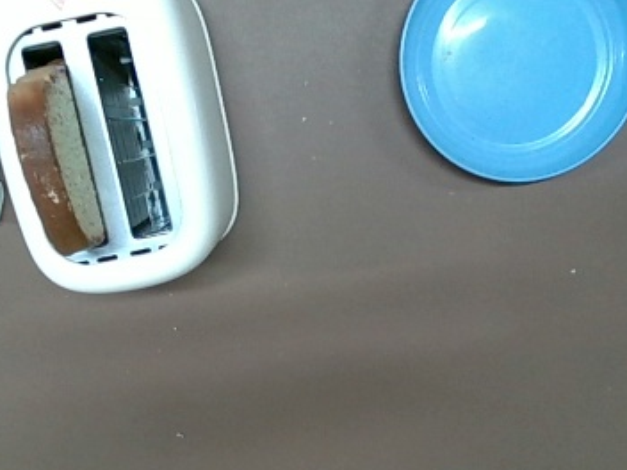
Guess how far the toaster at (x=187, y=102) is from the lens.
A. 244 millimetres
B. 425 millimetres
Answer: B. 425 millimetres
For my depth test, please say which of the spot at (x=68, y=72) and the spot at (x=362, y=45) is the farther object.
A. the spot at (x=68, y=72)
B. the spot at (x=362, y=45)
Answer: B. the spot at (x=362, y=45)
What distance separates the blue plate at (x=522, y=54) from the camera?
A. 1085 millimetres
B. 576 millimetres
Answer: B. 576 millimetres
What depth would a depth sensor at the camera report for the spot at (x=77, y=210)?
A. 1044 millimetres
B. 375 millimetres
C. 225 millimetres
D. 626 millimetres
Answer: B. 375 millimetres
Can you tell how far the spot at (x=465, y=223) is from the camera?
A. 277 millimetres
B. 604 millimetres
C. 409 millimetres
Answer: B. 604 millimetres
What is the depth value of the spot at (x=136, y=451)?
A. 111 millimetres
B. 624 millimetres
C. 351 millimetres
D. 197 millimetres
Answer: B. 624 millimetres
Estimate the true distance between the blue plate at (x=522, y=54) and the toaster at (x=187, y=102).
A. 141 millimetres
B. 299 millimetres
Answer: B. 299 millimetres
